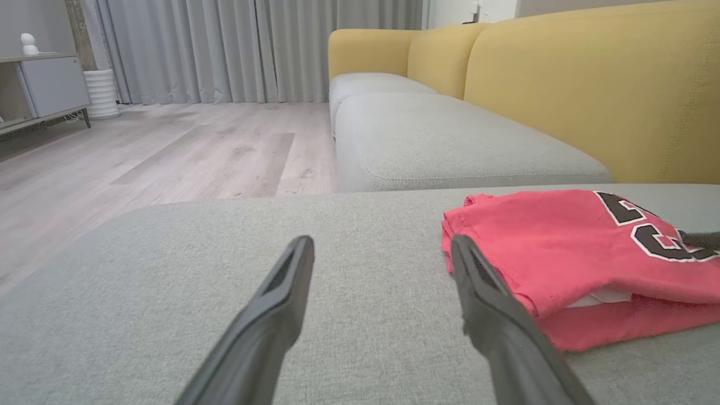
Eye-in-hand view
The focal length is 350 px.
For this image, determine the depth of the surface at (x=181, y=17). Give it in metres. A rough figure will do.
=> 3.21 m
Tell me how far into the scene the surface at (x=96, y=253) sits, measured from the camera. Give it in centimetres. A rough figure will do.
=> 35 cm
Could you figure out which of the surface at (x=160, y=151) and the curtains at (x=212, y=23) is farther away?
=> the curtains at (x=212, y=23)
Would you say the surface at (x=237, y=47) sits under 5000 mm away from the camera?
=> yes
